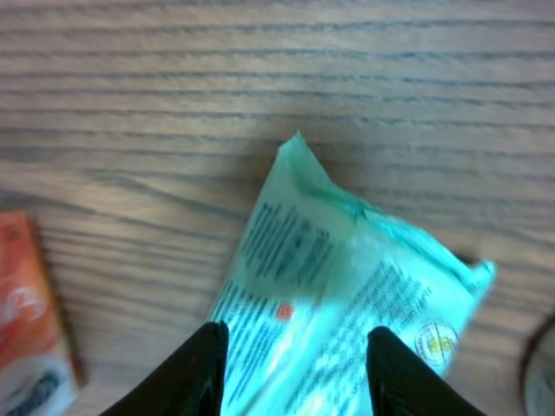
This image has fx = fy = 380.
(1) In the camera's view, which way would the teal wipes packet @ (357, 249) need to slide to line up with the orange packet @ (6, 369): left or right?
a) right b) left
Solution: b)
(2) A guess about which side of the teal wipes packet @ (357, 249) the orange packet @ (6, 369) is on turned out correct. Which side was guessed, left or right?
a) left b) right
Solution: a)
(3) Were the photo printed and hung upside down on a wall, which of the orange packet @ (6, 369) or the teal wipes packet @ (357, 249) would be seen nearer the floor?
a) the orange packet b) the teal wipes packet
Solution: b)
